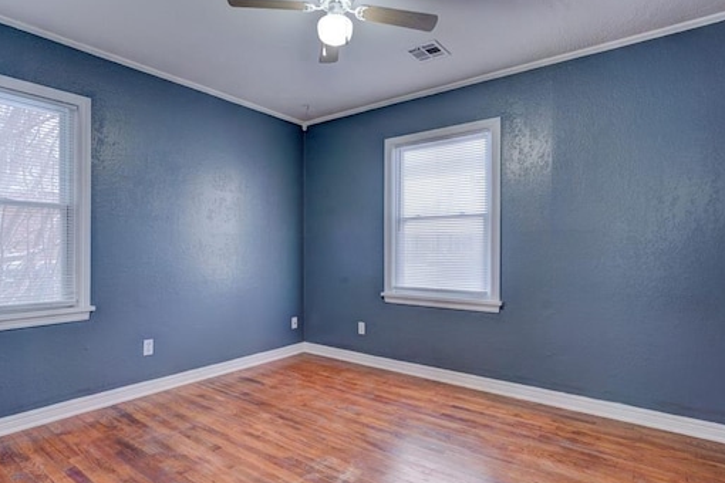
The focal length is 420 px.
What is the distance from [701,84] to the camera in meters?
2.76

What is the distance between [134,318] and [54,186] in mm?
1141

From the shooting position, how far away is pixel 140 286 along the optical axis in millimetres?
3387

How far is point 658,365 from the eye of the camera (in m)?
2.86

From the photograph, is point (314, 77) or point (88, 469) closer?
point (88, 469)

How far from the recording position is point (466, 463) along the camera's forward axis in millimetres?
2332

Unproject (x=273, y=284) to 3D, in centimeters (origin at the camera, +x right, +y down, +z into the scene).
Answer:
(-96, 47, 452)

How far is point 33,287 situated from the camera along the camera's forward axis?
2.80 metres

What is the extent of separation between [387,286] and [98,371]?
2536 millimetres

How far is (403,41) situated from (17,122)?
8.67 ft

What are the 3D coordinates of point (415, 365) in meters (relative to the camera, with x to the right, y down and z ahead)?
(0.50, 1.18, 3.97)

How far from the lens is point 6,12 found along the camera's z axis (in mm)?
2583

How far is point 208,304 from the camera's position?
12.8 feet

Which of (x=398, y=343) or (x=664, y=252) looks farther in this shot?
(x=398, y=343)

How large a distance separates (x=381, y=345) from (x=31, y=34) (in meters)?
3.70

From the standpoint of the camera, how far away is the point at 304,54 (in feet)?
10.4

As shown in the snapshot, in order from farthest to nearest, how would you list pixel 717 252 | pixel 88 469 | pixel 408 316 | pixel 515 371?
pixel 408 316 > pixel 515 371 > pixel 717 252 > pixel 88 469

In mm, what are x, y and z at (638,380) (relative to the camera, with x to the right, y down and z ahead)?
(1884, 950, 2919)

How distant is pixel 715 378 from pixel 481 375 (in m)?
1.53

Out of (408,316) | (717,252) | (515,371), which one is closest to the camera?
(717,252)

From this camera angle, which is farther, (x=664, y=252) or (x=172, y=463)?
(x=664, y=252)

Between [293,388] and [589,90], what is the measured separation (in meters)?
3.27

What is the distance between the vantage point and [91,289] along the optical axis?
3077 millimetres
